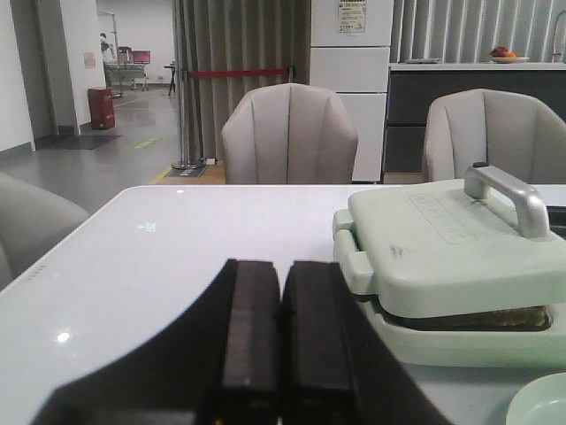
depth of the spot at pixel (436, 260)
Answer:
36.6 centimetres
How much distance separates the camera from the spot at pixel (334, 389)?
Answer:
6.9 centimetres
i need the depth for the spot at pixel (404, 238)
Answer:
41.3 centimetres
